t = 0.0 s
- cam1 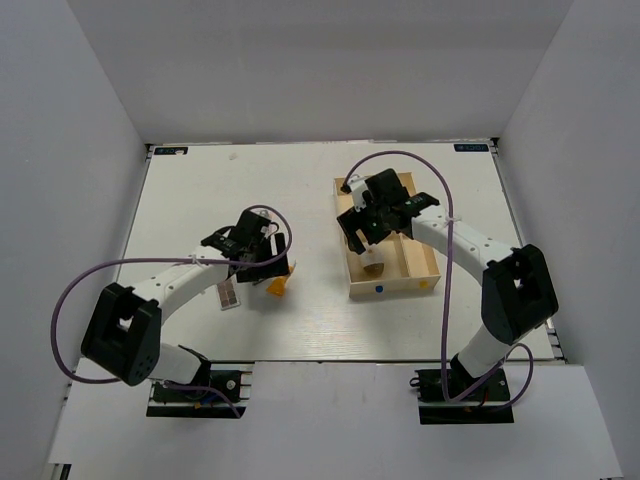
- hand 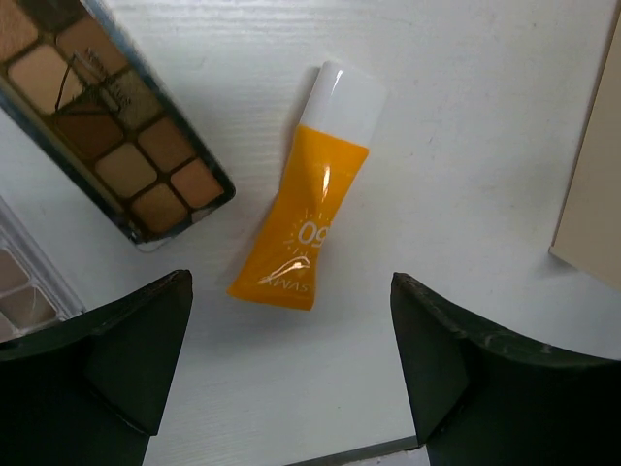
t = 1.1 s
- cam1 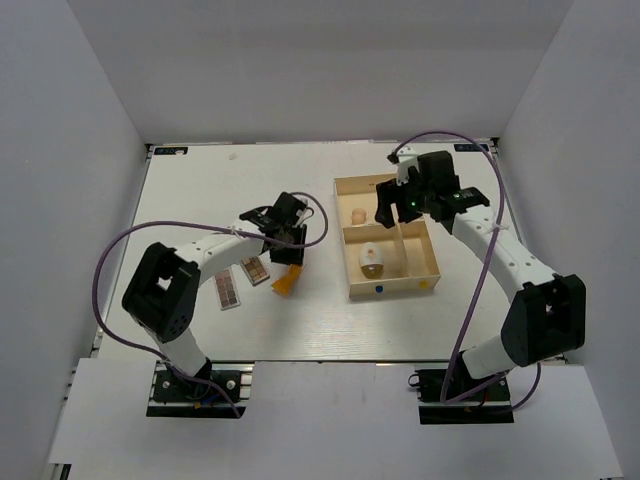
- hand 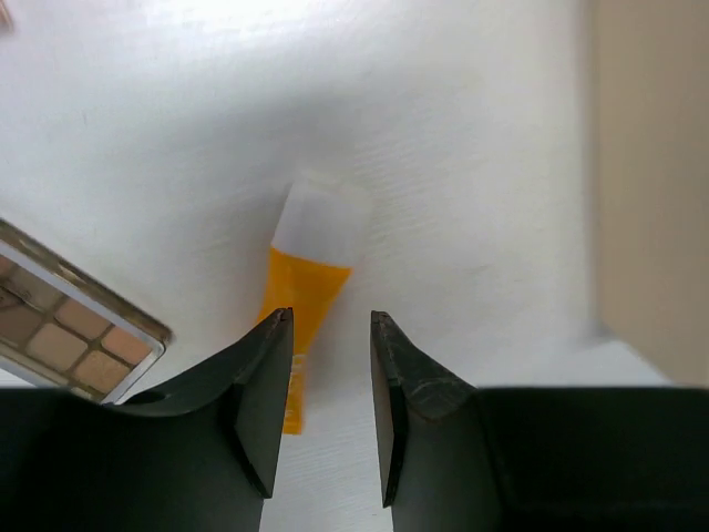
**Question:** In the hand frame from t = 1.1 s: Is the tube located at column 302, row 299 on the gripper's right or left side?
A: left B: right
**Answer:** A

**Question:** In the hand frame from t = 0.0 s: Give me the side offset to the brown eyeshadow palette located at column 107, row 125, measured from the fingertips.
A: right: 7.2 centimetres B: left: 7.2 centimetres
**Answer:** B

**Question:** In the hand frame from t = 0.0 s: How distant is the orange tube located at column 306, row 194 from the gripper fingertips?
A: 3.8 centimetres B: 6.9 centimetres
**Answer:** A

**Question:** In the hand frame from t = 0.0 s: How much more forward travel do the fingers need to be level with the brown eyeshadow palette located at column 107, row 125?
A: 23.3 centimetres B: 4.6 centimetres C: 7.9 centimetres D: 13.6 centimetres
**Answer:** B

